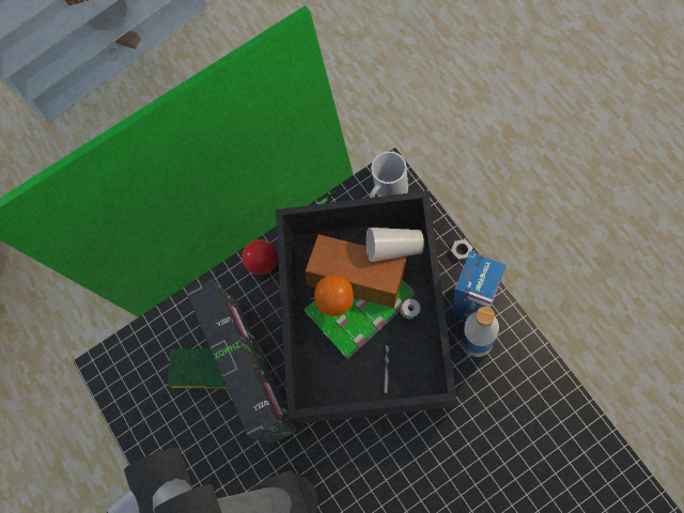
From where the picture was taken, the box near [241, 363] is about 1.24 meters away.
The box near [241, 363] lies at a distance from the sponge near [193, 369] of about 0.21 meters.
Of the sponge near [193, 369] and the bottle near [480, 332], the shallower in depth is the bottle.
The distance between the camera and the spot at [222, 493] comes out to 1.36 meters.
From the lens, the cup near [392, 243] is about 1.33 meters away.
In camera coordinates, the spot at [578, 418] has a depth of 1.32 meters.
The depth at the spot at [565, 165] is 2.38 meters.
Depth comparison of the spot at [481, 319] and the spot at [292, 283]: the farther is the spot at [292, 283].
